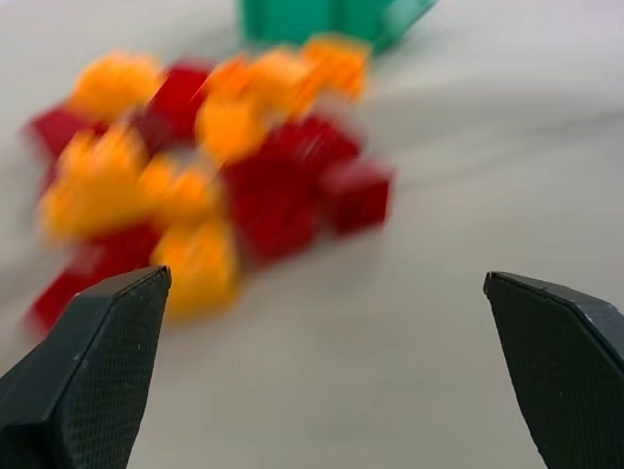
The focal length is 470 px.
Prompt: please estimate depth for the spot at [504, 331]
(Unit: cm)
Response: 9.6 cm

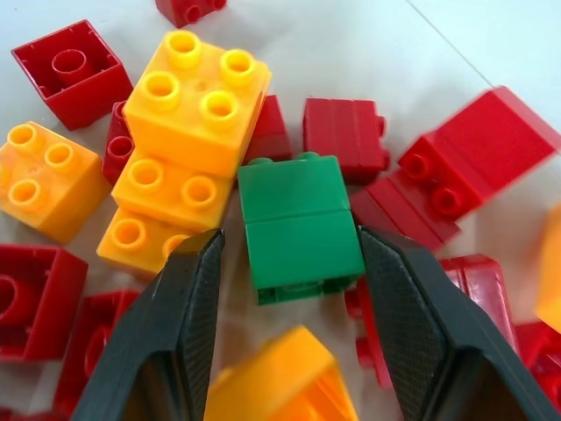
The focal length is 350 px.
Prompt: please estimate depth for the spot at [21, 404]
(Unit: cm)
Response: 9.7 cm

